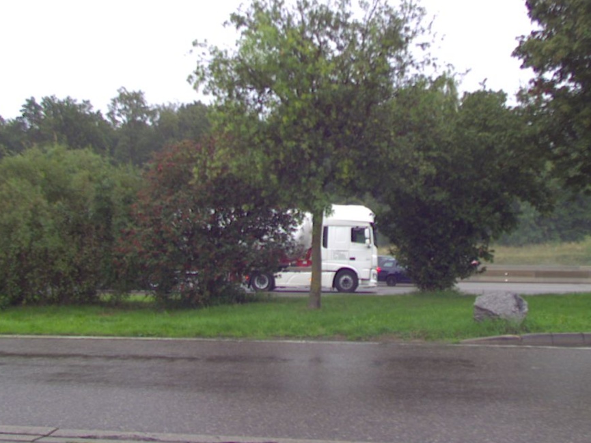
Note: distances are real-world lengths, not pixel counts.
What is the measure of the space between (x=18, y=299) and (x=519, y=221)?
13553mm

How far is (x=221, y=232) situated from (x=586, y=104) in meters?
8.99

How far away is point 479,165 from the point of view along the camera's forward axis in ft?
57.9

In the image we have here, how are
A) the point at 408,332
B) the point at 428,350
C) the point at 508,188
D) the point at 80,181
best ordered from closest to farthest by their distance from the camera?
the point at 428,350, the point at 408,332, the point at 80,181, the point at 508,188

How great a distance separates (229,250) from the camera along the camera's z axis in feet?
53.0

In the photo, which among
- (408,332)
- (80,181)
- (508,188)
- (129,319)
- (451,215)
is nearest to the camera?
(408,332)

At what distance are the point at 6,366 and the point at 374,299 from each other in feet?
29.7

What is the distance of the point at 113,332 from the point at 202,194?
4.98 m

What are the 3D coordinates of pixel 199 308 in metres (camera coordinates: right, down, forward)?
(-2.38, 2.11, 16.83)

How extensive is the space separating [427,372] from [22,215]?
10589 mm

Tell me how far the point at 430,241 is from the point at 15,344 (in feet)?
33.9

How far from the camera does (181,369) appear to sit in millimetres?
15837

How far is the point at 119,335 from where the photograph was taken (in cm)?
1249

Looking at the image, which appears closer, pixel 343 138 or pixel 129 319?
pixel 343 138

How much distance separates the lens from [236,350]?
33.7ft

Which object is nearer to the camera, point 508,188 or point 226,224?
point 226,224

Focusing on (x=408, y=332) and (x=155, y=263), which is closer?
(x=408, y=332)

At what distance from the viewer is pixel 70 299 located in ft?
55.8

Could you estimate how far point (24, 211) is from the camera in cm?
1624

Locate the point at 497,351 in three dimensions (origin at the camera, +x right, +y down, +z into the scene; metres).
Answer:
(2.86, 1.80, 9.58)

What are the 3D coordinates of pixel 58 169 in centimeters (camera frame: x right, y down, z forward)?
(-618, -131, 1786)

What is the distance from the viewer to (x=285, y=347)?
1051 cm

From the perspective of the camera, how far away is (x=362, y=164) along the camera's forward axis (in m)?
14.8
